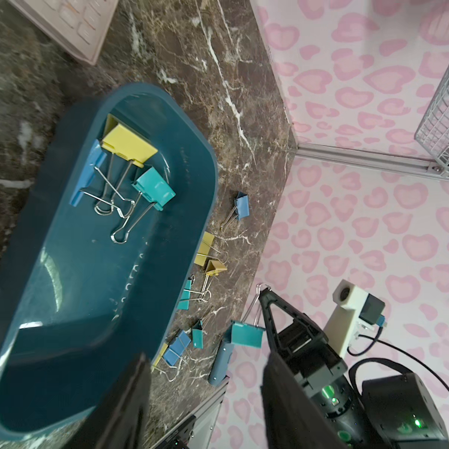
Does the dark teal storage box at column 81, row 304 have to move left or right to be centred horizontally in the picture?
Right.

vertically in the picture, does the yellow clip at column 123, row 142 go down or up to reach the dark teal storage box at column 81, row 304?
Down.

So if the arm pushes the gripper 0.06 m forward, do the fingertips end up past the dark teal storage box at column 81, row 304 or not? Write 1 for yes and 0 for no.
0

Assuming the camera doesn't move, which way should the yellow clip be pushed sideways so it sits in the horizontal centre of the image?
Right.

